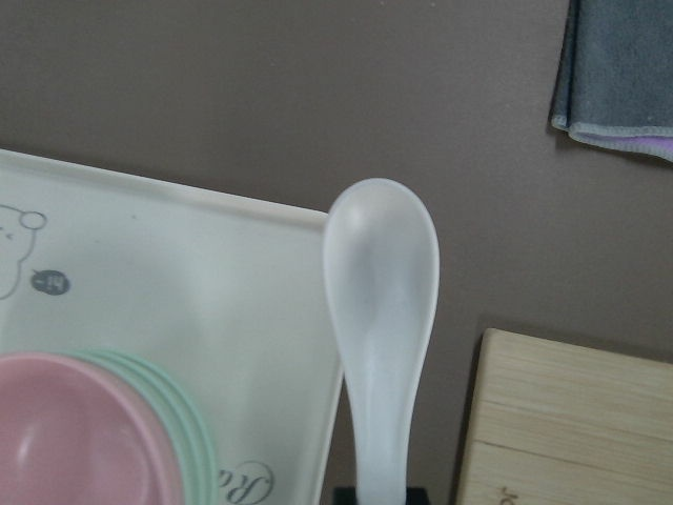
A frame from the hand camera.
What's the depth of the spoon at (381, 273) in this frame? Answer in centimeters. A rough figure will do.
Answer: ~17 centimeters.
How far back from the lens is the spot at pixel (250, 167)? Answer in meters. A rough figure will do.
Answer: ~0.34 meters.
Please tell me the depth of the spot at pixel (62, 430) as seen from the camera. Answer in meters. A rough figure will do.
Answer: ~0.27 meters.
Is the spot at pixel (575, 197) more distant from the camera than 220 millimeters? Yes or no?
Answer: Yes.
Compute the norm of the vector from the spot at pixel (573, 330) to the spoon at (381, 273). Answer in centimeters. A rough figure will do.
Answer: ~20 centimeters.
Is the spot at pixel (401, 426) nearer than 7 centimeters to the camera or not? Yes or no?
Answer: No.
